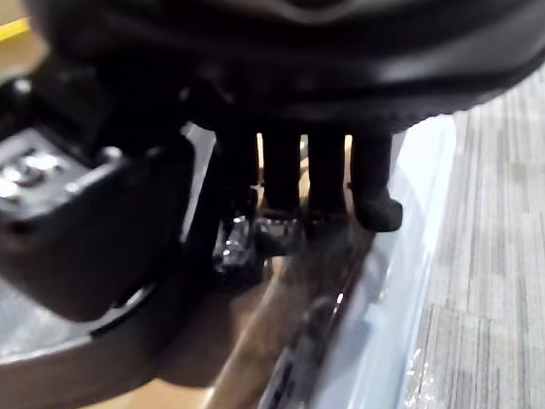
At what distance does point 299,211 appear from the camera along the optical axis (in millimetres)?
101

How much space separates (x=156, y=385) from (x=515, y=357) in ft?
2.163

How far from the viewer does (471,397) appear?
19.08 inches

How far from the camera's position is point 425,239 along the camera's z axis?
12.3 centimetres

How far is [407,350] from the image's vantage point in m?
0.099

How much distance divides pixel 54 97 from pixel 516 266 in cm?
78.9

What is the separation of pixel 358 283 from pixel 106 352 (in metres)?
0.071

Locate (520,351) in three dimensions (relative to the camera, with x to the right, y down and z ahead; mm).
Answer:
(443, 263, 503)

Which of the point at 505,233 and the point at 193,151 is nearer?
the point at 193,151

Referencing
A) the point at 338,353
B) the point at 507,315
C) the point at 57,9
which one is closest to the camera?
the point at 57,9

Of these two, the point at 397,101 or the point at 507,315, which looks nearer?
the point at 397,101

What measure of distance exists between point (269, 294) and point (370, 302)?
32mm

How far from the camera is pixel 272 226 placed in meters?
0.097

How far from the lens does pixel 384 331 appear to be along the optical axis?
8.7 centimetres

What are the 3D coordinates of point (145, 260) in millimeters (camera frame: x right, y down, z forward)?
(-27, 12, 64)

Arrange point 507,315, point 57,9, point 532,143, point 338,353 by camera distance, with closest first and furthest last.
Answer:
1. point 57,9
2. point 338,353
3. point 507,315
4. point 532,143

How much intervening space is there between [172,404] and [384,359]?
63mm

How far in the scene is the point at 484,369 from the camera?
504 mm

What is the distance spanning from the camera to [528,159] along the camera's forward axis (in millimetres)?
751

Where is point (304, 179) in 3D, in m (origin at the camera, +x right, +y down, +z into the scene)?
(0.014, -0.011, 0.124)

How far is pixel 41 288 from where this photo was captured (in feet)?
0.177
